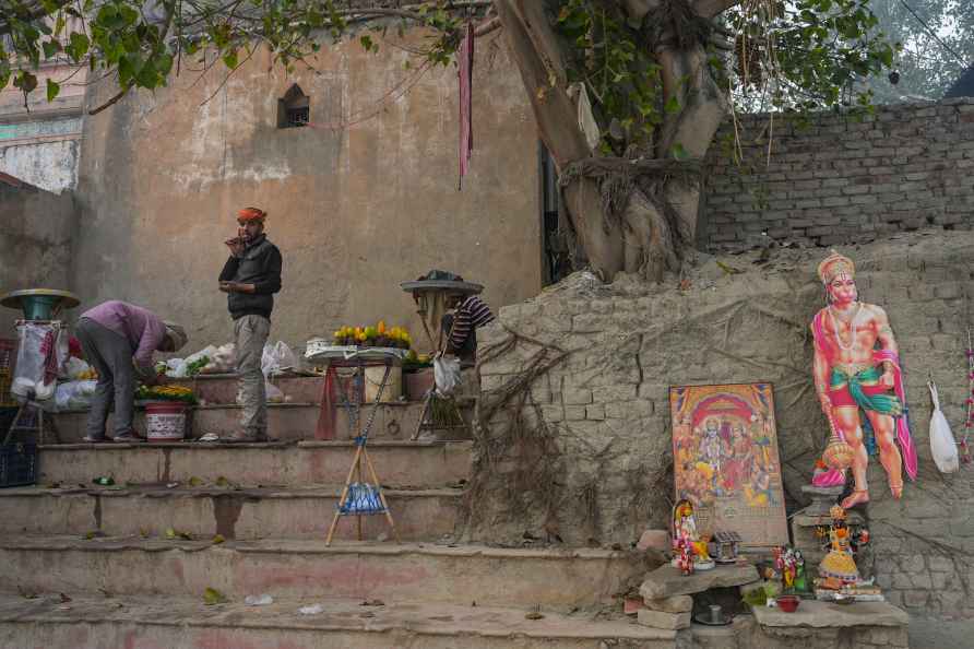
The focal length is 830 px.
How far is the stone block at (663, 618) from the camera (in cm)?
440.2
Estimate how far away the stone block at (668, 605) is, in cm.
443.4
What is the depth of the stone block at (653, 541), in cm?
501.2
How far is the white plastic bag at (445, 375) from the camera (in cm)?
682.0
